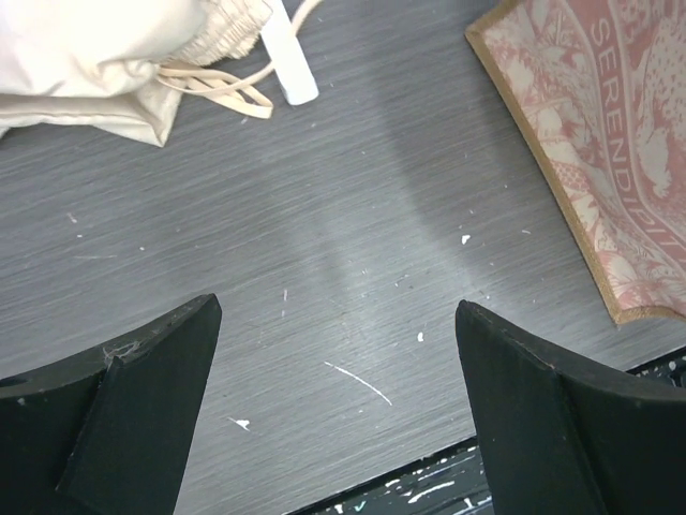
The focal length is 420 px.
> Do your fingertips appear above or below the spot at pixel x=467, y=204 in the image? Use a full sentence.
In the image, the fingertips are below the spot at pixel x=467, y=204.
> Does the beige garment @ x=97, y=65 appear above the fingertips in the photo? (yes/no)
Yes.
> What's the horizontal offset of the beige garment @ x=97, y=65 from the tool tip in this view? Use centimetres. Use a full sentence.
In the left-right direction, the beige garment @ x=97, y=65 is displaced from the claw by 17.3 centimeters left.
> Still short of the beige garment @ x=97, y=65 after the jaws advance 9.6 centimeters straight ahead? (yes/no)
yes
